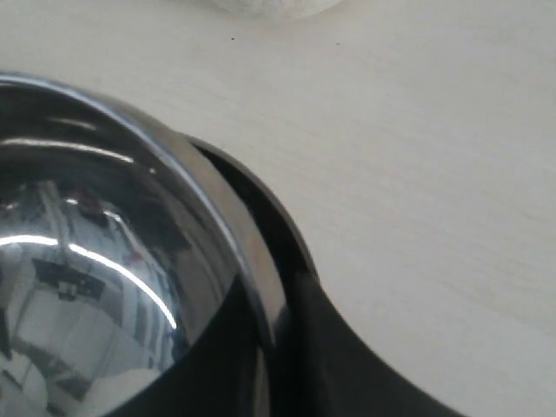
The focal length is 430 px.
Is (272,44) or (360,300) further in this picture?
(272,44)

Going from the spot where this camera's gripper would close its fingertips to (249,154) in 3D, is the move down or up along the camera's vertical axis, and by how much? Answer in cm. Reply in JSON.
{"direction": "up", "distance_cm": 5.0}

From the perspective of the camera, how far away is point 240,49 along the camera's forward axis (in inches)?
8.62

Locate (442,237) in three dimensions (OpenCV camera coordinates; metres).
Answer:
(0.071, 0.020, 0.185)

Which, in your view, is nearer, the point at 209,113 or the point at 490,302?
the point at 490,302

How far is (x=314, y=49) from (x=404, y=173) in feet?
0.249

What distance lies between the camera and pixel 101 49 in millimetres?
230

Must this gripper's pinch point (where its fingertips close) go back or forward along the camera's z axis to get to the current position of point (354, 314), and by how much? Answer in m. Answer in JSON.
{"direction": "forward", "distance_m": 0.063}

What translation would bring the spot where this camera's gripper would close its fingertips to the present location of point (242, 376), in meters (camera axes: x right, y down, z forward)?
(-0.005, -0.001, -0.049)

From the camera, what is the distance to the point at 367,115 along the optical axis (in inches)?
7.95

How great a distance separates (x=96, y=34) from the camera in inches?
9.15

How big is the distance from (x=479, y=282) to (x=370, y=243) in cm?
4.6

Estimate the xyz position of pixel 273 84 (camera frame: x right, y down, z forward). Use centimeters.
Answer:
(-0.2, -5.3, 21.2)

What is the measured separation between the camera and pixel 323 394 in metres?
0.065

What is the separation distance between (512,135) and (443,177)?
36 mm

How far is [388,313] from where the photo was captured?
181 millimetres

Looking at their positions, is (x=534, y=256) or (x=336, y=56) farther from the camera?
(x=336, y=56)

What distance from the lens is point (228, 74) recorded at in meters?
0.217

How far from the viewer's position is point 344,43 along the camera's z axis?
0.212 meters

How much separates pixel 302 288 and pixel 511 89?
0.152 metres

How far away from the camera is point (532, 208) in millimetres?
183

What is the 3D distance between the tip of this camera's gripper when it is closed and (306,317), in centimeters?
3.0

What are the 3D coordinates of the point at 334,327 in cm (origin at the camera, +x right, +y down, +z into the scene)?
(1.2, 2.8, 8.8)

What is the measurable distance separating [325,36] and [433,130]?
0.232 ft
